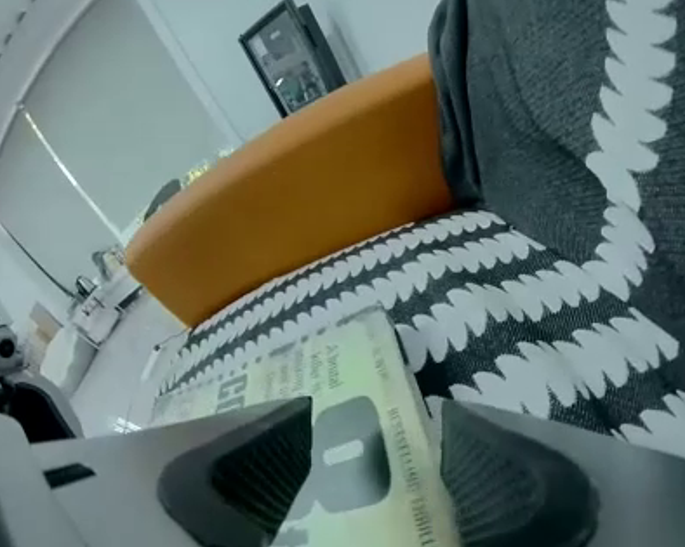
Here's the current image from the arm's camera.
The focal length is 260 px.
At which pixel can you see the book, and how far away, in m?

(350, 483), 0.10 meters

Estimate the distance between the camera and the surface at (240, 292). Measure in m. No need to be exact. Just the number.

0.41

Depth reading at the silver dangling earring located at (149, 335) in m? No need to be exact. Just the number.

Not in this picture

